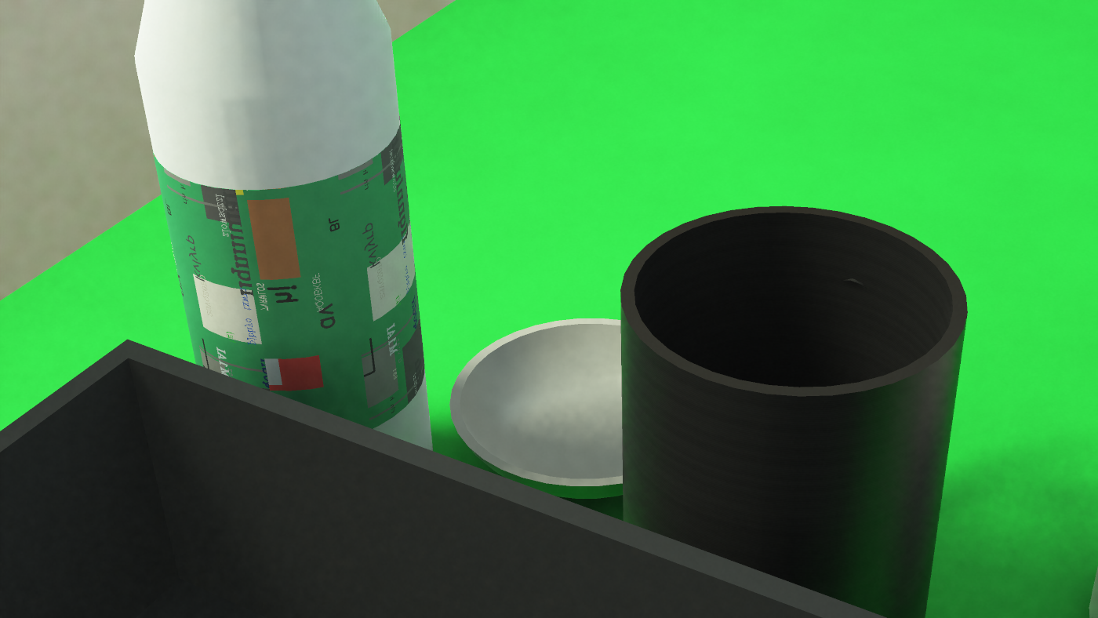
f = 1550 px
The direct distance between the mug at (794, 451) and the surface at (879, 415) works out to 0.7 inches.
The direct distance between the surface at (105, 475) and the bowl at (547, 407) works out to 5.5 inches.
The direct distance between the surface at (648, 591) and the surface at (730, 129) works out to 13.1 inches.
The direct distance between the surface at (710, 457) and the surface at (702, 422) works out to 0.3 inches.
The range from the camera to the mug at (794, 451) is 12.3 inches.
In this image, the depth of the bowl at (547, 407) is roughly 18.2 inches.
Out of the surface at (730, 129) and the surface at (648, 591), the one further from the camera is the surface at (730, 129).
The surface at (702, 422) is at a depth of 12.5 inches.
